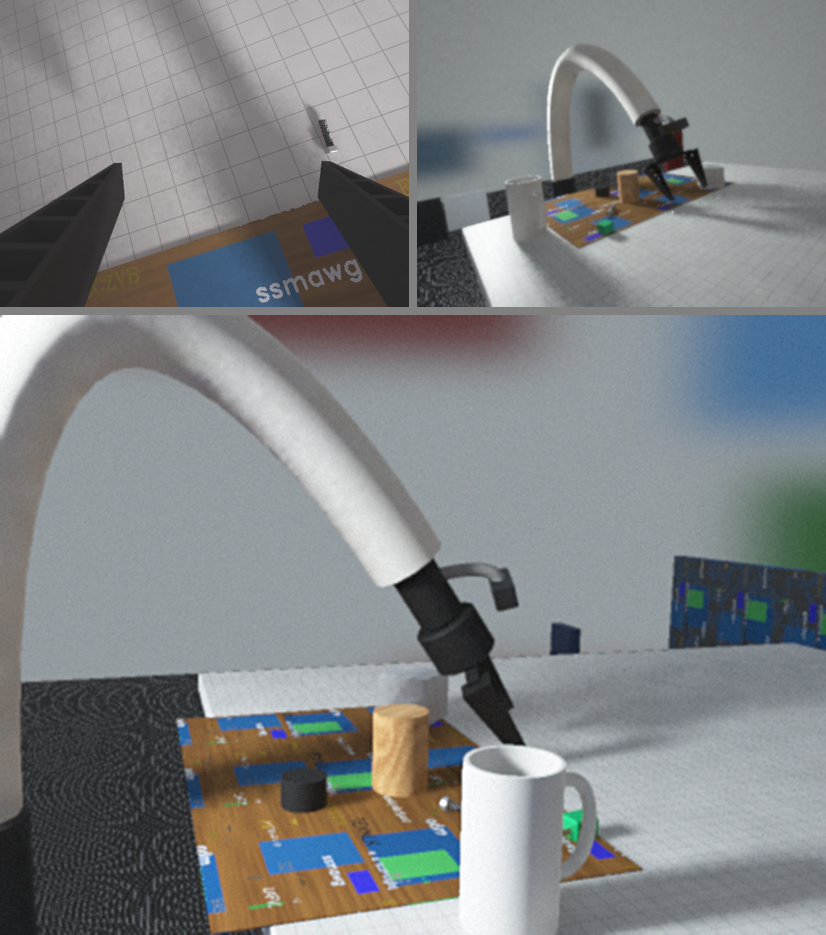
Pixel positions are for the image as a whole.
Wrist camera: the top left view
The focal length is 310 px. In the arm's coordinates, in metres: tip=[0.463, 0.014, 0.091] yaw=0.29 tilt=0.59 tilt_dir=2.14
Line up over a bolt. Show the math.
Bolt: pixel (327, 137)
Going straight down, the gripper lands at: (227, 185)
Error right in the image ≈ 0.051 m
Error up in the image ≈ 0.022 m
Image right, in the arm's axes = (cos(yaw), sin(yaw)) = (cos(0.29), sin(0.29)) = (0.958, 0.286)
Image up, in the arm's axes = (-sin(yaw), cos(yaw)) = (-0.286, 0.958)
Move = error right × image right + error up × image up = 0.051 × (0.958, 0.286) + 0.022 × (-0.286, 0.958) = (0.043, 0.036) m
Goal = tip + move = (0.463, 0.014) + (0.043, 0.036) = (0.506, 0.050) m
Length of the move = √(0.043² + 0.036²) = 0.056 m
Lined up before the move (within 0.02 m)? 0.056 ≥ 0.02, so no
